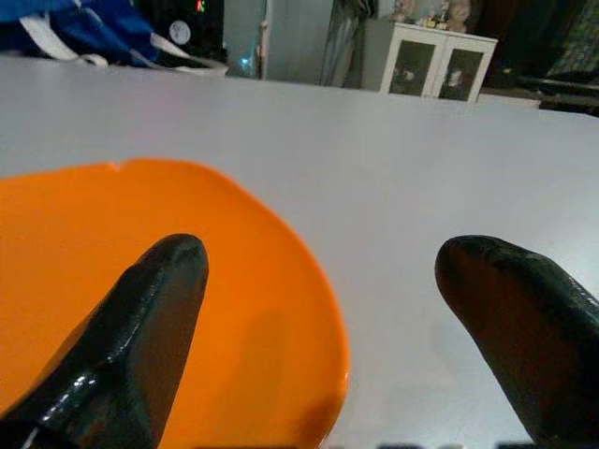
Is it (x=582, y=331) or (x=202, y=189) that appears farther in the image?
(x=202, y=189)

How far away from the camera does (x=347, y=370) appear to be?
0.141 m

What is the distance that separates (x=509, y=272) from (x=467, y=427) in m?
0.090

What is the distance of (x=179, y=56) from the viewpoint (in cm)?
77.9

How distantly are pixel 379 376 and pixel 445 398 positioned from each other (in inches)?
1.02

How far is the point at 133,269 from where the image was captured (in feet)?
0.249

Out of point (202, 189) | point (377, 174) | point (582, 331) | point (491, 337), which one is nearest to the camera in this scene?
point (582, 331)

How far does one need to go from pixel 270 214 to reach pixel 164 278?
0.153 meters

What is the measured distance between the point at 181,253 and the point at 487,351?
0.073 metres

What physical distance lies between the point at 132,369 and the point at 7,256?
0.530 feet

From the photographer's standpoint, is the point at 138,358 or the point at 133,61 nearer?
the point at 138,358

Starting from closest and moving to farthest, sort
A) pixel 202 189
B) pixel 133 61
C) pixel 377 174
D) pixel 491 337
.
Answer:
pixel 491 337
pixel 202 189
pixel 377 174
pixel 133 61

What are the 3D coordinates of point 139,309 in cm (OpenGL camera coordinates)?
(-2.8, -1.6, -6.6)

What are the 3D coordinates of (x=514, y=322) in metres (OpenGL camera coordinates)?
(0.043, -0.021, -0.075)

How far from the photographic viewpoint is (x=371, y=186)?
0.321m

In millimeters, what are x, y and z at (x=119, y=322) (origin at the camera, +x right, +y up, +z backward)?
(-30, -17, -63)

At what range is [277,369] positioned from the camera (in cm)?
14.3

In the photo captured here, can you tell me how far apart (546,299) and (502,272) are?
0.012 m

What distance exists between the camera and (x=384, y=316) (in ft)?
0.592

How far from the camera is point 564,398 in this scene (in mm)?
64

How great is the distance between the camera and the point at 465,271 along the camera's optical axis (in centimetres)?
9.3

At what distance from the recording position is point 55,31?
0.659m

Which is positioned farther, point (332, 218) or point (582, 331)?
point (332, 218)
